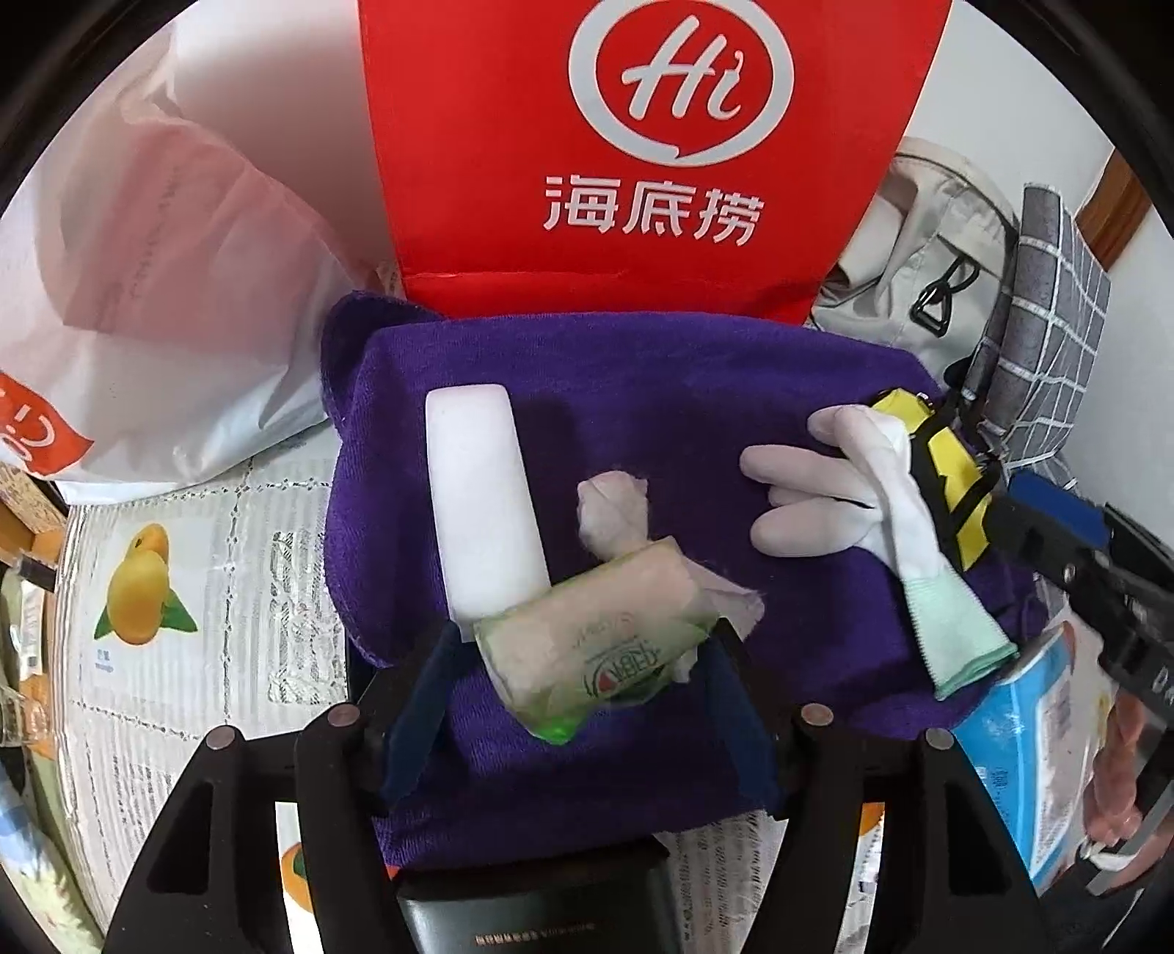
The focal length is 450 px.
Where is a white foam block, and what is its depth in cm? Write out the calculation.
Pixel: (481, 500)
Opposite edges: (434, 518), (531, 498)
Apparent size = √((531 − 434)² + (518 − 498)²) = 99 px
Real size ≈ 3.0 cm
Depth = focal length × real size / apparent size = 450 × 3.0 / 99 = 13.6 cm
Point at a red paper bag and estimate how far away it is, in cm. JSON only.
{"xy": [646, 147], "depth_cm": 13.0}
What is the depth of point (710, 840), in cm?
14.2
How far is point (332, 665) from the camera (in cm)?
15.4
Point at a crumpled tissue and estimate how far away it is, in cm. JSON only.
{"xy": [613, 507], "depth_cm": 17.0}
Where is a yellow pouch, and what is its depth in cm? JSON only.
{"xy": [947, 478], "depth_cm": 19.2}
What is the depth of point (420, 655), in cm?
9.5
